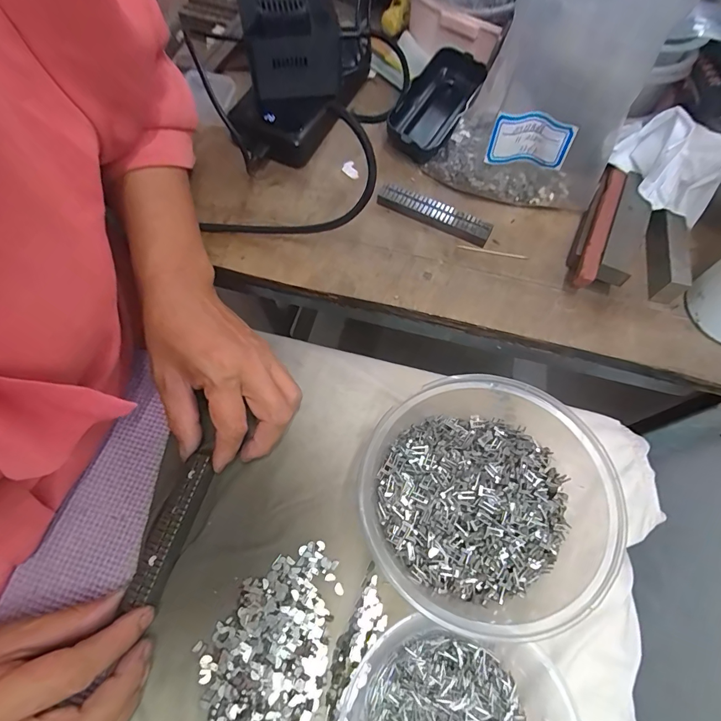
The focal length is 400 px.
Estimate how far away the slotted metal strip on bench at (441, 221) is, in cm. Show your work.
Edges: (379, 191), (489, 237)
Physical span ≈ 10.1 cm
Span in the image = √((489 − 379)² + (237 − 191)²) = 119 px
Distance from the camera = focal length × physical span ÷ span in the image = 400 × 10.1 ÷ 119 = 33.9 cm
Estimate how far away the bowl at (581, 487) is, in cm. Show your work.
Edges: (359, 508), (626, 508)
Physical span ≈ 16.0 cm
Span in the image = 626 − 359 = 267 px
Distance from the camera = focal length × physical span ÷ span in the image = 400 × 16.0 ÷ 267 = 24.0 cm
